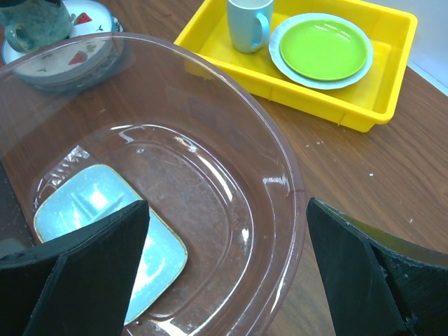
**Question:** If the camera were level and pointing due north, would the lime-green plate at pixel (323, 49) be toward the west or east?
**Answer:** east

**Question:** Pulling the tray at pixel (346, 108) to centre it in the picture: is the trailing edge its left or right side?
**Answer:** right

